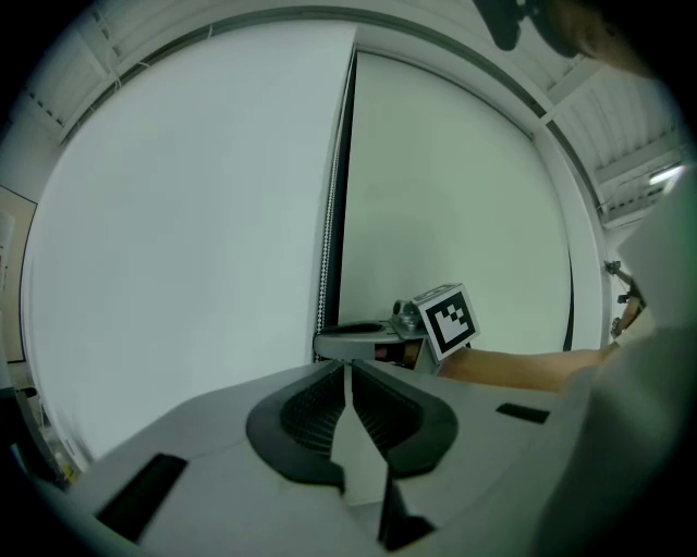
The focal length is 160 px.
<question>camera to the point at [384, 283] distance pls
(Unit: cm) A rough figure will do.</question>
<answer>That's 30 centimetres.</answer>
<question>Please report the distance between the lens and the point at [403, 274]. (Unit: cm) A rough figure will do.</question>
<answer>Roughly 30 centimetres.</answer>
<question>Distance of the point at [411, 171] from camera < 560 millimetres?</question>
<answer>Yes</answer>
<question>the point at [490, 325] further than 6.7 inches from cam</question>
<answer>Yes</answer>
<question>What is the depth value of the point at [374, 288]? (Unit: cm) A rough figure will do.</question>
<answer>29 centimetres or so.</answer>
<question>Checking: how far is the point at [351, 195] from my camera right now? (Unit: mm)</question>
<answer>Approximately 307 millimetres.</answer>
